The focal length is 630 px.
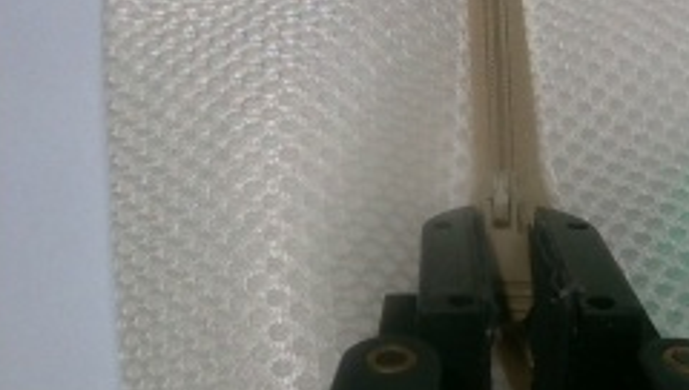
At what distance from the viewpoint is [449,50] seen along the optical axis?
12.1 centimetres

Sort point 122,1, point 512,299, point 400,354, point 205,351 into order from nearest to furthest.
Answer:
point 400,354, point 512,299, point 205,351, point 122,1

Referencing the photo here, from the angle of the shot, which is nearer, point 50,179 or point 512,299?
point 512,299

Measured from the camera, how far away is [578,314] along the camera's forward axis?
0.225 ft

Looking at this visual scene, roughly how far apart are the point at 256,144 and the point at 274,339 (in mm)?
39

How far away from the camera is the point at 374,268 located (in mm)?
105

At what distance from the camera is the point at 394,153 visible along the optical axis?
0.381 ft

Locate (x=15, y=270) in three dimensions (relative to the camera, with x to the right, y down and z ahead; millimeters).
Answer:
(-62, 15, 128)

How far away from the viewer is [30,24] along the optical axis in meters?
0.14

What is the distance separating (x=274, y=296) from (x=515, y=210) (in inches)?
1.92

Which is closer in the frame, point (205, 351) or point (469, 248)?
point (469, 248)

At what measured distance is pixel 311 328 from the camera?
0.11 m

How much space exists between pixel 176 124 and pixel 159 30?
0.02 meters

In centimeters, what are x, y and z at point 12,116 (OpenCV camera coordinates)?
(-6.6, -1.5, 13.8)

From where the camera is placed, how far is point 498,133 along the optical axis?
0.11m

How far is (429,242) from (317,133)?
4.6cm

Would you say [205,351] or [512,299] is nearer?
[512,299]

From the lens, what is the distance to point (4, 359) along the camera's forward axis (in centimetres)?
12.4

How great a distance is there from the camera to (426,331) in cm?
7.3

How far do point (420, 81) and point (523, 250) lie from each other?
0.140ft

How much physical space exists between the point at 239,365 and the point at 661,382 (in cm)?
7.8

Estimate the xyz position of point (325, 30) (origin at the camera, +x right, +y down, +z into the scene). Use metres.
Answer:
(-0.003, -0.034, 0.135)

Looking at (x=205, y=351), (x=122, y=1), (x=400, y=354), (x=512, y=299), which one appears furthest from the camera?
(x=122, y=1)
